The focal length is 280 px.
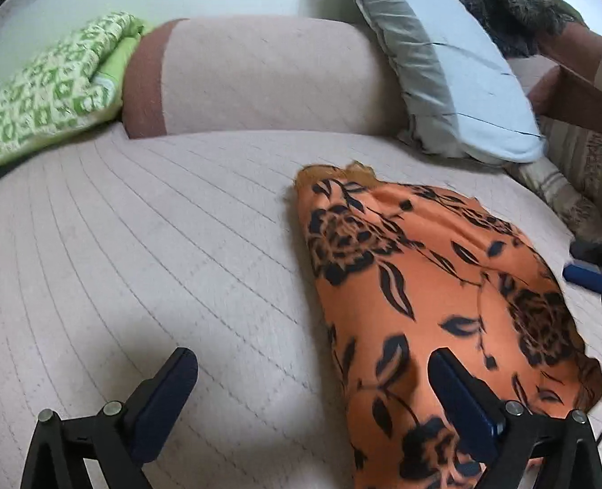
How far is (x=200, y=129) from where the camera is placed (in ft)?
1.371

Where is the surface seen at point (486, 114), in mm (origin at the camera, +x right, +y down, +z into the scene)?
(297, -222, 338)

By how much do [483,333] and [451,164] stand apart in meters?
0.368

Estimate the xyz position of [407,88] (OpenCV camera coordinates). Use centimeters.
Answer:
(16.9, -26.0, 37.5)

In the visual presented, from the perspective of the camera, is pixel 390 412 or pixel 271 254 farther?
pixel 271 254

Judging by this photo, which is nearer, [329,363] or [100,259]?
[329,363]

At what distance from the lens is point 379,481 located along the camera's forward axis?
86mm

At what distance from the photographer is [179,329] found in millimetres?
166

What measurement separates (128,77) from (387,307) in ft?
1.746

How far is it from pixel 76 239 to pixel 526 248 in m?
0.436

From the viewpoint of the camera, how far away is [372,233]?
18.4 cm

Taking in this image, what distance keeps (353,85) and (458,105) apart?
18.3cm

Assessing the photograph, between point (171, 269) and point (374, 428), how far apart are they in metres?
0.180

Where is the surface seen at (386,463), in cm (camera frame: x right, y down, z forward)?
(3.8, 9.7, 9.0)

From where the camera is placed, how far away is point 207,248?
0.220 metres

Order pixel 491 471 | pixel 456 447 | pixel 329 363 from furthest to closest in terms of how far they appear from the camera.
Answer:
pixel 329 363 → pixel 456 447 → pixel 491 471

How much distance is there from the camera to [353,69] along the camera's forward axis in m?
0.403

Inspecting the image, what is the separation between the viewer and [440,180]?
1.183 ft

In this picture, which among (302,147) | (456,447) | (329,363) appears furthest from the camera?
(302,147)

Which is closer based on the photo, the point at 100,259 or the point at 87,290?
the point at 87,290

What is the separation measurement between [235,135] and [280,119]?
8.9 centimetres

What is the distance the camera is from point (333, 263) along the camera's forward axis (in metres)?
0.174

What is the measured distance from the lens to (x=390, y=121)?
0.458 meters
